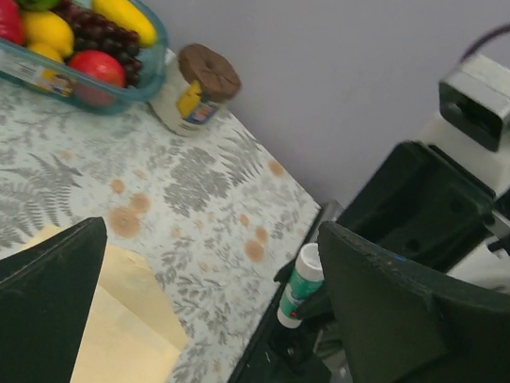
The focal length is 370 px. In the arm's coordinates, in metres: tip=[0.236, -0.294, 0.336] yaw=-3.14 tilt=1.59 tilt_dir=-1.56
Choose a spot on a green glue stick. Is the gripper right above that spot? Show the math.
Green glue stick: pixel (306, 279)
Where the gripper would land: (32, 381)
Error right in the image ≈ 0.092 m
Error up in the image ≈ 0.017 m
Image right, in the arm's axes = (cos(yaw), sin(yaw)) = (cos(-3.14), sin(-3.14)) = (-1.000, -0.002)
Image up, in the arm's axes = (-sin(yaw), cos(yaw)) = (0.002, -1.000)
Move = error right × image right + error up × image up = 0.092 × (-1.000, -0.002) + 0.017 × (0.002, -1.000) = (-0.092, -0.017) m
Goal = tip + move = (0.236, -0.294) + (-0.092, -0.017) = (0.144, -0.311) m
Length of the move = √((-0.092)² + (-0.017)²) = 0.094 m
Lined up (within 0.02 m)? 0.094 ≥ 0.02, so no
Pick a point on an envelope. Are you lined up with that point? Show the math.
Envelope: pixel (134, 341)
Where the gripper would land: (32, 381)
Error right in the image ≈ 0.095 m
Error up in the image ≈ 0.053 m
Image right, in the arm's axes = (cos(yaw), sin(yaw)) = (cos(-3.14), sin(-3.14)) = (-1.000, -0.002)
Image up, in the arm's axes = (-sin(yaw), cos(yaw)) = (0.002, -1.000)
Move = error right × image right + error up × image up = 0.095 × (-1.000, -0.002) + 0.053 × (0.002, -1.000) = (-0.095, -0.053) m
Goal = tip + move = (0.236, -0.294) + (-0.095, -0.053) = (0.141, -0.347) m
Length of the move = √((-0.095)² + (-0.053)²) = 0.109 m
Lined up (within 0.02 m)? 0.109 ≥ 0.02, so no
